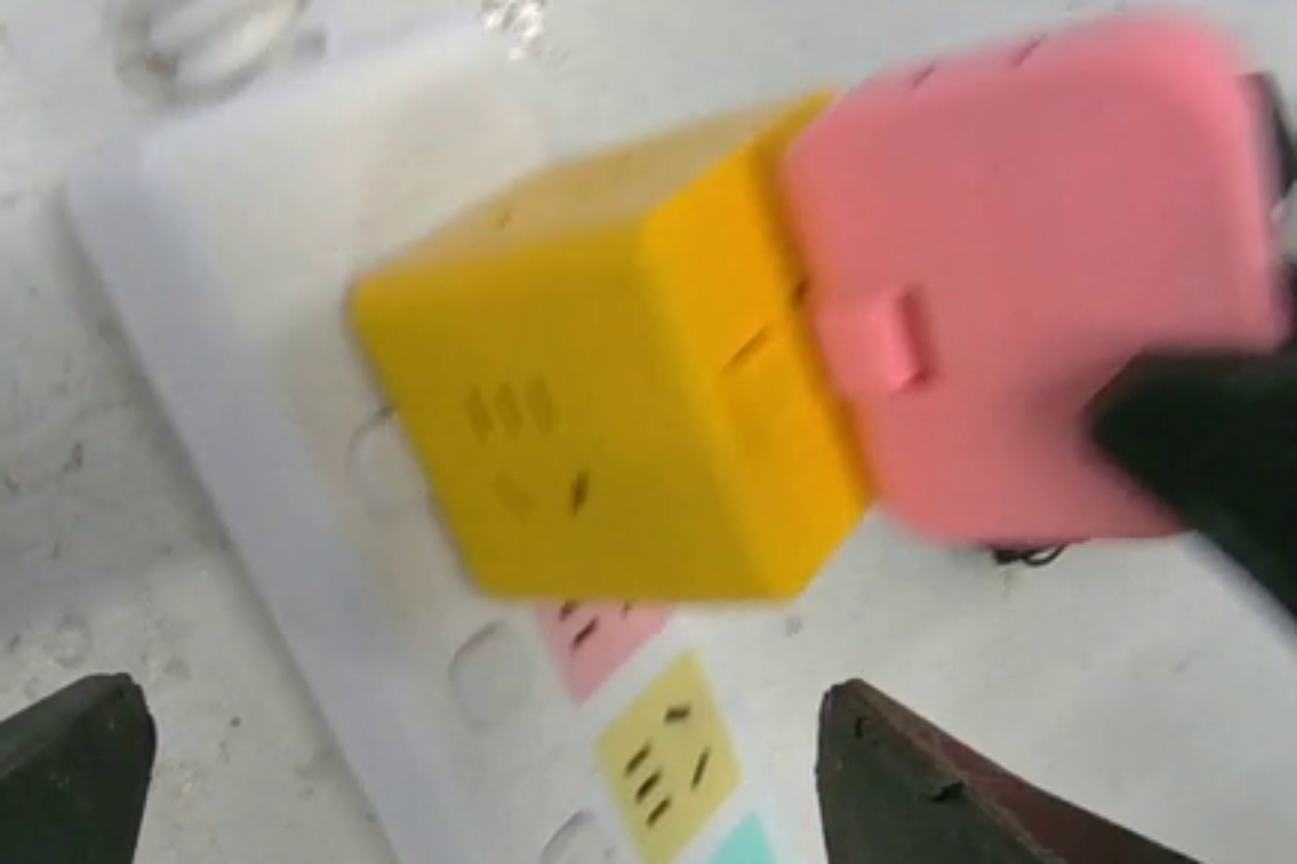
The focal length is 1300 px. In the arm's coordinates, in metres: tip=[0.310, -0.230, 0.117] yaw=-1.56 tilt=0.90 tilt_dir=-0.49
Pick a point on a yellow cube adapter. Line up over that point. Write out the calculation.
Yellow cube adapter: pixel (608, 420)
Where the gripper would land: (202, 577)
Error right in the picture ≈ 0.032 m
Error up in the picture ≈ 0.031 m
Picture right, in the arm's axes = (cos(yaw), sin(yaw)) = (cos(-1.56), sin(-1.56)) = (0.011, -1.000)
Picture up, in the arm's axes = (-sin(yaw), cos(yaw)) = (1.000, 0.011)
Move = error right × picture right + error up × picture up = 0.032 × (0.011, -1.000) + 0.031 × (1.000, 0.011) = (0.031, -0.032) m
Target = tip + move = (0.310, -0.230) + (0.031, -0.032) = (0.341, -0.262) m
Distance to move = √(0.031² + (-0.032)²) = 0.045 m
Lined up before the move (within 0.02 m)? 0.045 ≥ 0.02, so no
